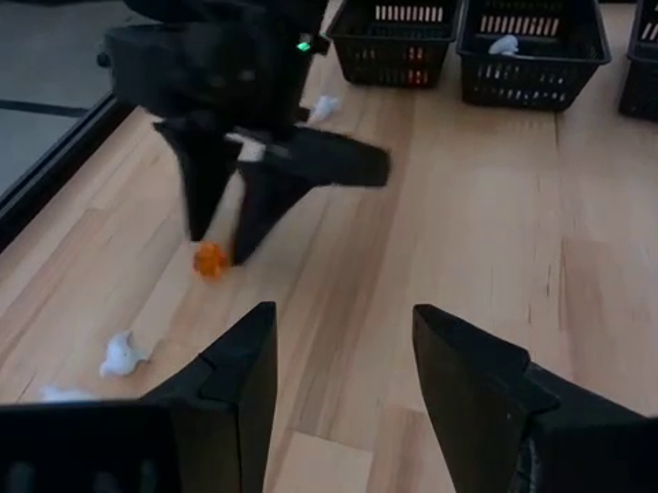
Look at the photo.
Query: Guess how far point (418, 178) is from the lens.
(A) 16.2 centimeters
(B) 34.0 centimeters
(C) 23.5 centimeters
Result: (B)
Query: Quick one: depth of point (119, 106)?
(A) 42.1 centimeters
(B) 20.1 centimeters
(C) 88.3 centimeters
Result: (A)
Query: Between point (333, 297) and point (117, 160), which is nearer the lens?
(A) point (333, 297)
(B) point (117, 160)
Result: (A)
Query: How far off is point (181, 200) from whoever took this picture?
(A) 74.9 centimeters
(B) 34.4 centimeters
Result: (B)
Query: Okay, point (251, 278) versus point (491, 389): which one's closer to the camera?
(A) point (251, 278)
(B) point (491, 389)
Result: (B)
